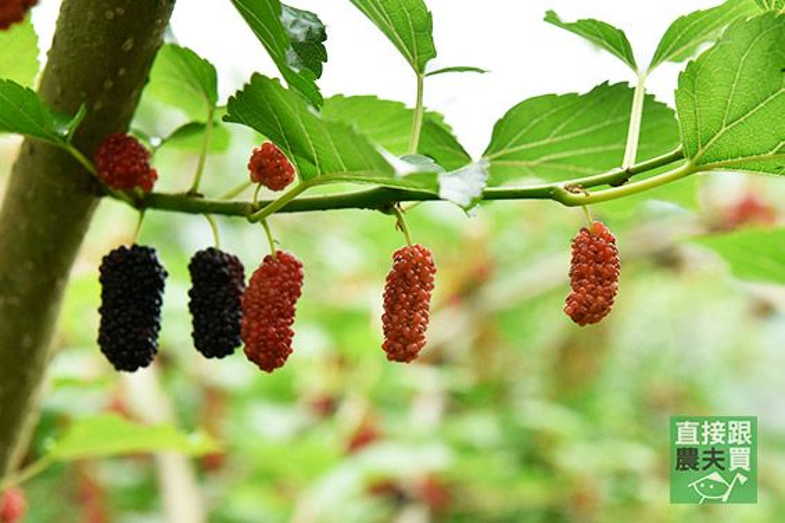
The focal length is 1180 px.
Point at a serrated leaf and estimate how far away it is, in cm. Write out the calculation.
Pixel: (314, 138)
Opposite edges: (233, 96), (433, 187)
Span in the image = sqrt((433 - 233)^2 + (187 - 96)^2) = 220 px
True span ≈ 4.8 cm
Distance = focal length * true span / span in the image = 1180 * 4.8 / 220 = 25.7 cm
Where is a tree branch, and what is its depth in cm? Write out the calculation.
Pixel: (405, 196)
Opposite edges: (135, 204), (663, 179)
Span in the image = sqrt((663 - 135)^2 + (204 - 179)^2) = 529 px
True span ≈ 12.6 cm
Distance = focal length * true span / span in the image = 1180 * 12.6 / 529 = 28.1 cm
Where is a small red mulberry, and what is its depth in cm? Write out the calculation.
Pixel: (271, 310)
Opposite edges: (262, 369), (280, 251)
Span in the image = sqrt((280 - 262)^2 + (369 - 251)^2) = 119 px
True span ≈ 2.9 cm
Distance = focal length * true span / span in the image = 1180 * 2.9 / 119 = 28.8 cm
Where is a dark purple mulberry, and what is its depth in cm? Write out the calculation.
Pixel: (131, 305)
Opposite edges: (128, 369), (133, 246)
Span in the image = sqrt((133 - 128)^2 + (369 - 246)^2) = 123 px
True span ≈ 3.1 cm
Distance = focal length * true span / span in the image = 1180 * 3.1 / 123 = 29.7 cm
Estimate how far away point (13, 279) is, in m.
0.339
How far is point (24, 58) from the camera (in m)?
0.319
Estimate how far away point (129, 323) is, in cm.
29.9
